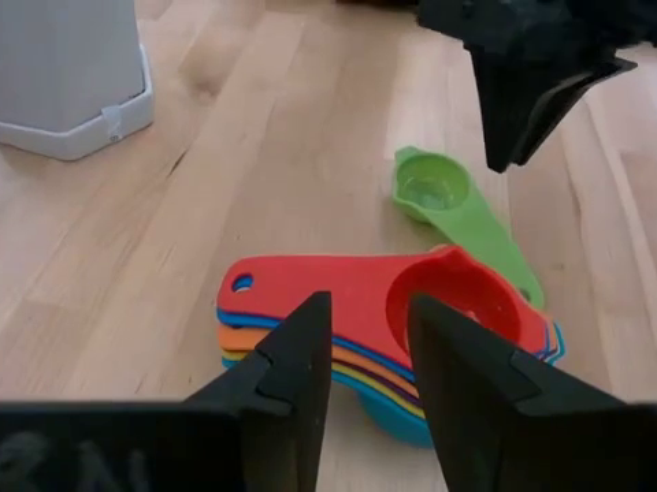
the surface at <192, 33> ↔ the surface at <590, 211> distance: 0.379 metres
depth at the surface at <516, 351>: 0.074 metres
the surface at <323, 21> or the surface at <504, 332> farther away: the surface at <323, 21>
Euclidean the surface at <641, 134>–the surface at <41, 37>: 0.443 metres
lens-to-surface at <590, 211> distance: 0.314 metres
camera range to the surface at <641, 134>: 0.368 metres
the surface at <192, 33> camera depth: 0.420 metres
